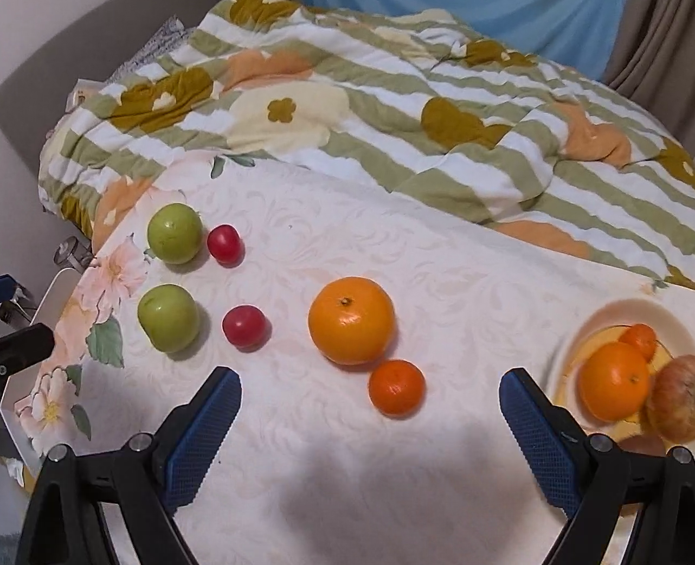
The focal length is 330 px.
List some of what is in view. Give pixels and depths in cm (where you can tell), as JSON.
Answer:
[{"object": "striped floral quilt", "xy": [420, 127], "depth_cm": 59.1}, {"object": "reddish apple", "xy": [682, 403]}, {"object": "cream bowl", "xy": [687, 341]}, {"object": "small mandarin", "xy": [640, 338], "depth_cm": 18.1}]

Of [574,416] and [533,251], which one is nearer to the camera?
[574,416]

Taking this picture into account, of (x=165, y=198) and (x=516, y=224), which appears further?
(x=516, y=224)

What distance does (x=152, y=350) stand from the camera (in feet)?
0.83

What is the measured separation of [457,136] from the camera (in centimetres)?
56.1

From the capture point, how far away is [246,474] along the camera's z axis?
0.664ft

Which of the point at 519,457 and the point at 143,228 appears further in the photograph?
the point at 143,228

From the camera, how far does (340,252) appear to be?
27.8 centimetres

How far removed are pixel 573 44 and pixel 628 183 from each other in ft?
2.64

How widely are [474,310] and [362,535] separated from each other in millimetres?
186

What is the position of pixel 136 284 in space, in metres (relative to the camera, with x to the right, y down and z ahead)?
(-0.212, 0.003, 0.285)

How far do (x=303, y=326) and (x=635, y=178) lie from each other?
30.84 inches

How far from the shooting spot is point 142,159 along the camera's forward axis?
677 mm

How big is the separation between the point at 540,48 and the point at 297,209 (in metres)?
1.32

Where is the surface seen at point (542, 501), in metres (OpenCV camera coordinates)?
(0.137, 0.158, 0.169)

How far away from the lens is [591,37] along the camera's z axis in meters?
0.74

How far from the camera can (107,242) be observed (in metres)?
0.31

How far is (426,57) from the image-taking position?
756 millimetres
